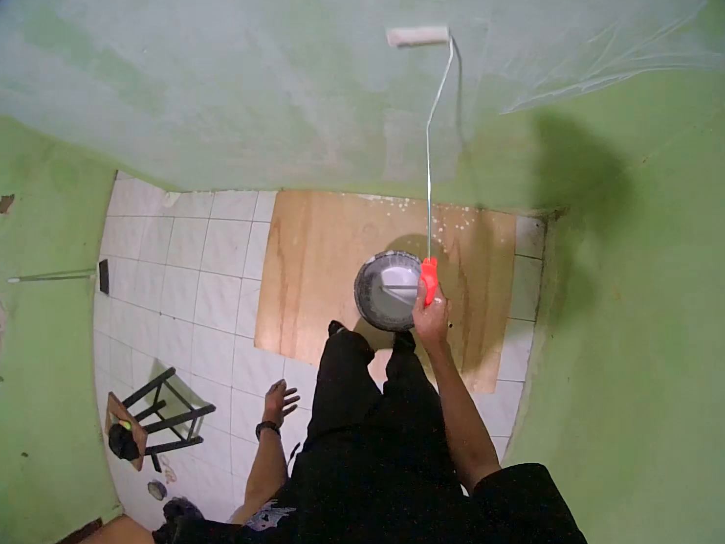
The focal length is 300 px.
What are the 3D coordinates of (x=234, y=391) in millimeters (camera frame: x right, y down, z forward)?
(-703, 647, 1453)

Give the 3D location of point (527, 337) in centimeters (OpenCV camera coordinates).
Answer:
(78.8, 30.7, 126.1)

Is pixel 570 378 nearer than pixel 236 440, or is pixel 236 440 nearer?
pixel 570 378

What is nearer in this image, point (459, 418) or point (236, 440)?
point (459, 418)

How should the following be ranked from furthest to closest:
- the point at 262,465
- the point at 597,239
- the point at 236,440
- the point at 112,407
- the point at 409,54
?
1. the point at 236,440
2. the point at 112,407
3. the point at 597,239
4. the point at 409,54
5. the point at 262,465

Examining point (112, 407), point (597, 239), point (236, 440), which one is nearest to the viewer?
point (597, 239)

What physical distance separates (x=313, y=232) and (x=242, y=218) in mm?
429

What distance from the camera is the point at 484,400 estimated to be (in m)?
1.275

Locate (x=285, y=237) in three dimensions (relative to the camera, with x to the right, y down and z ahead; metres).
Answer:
(-0.385, -0.173, 1.480)

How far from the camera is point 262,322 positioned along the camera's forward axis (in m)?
1.452

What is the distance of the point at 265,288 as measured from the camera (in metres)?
1.489

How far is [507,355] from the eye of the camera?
1246mm

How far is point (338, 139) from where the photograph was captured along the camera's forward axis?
0.917 m

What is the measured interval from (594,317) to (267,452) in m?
1.021

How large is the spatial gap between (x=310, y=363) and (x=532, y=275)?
1.156 m

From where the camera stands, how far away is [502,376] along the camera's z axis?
4.114 feet

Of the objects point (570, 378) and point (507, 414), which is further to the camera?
point (507, 414)

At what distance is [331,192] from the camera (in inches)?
56.60

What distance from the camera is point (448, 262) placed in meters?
1.352

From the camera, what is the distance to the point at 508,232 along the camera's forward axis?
132.0 centimetres

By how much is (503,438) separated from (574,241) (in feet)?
3.329

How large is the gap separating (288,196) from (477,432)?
4.585 ft

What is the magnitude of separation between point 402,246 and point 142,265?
1661mm
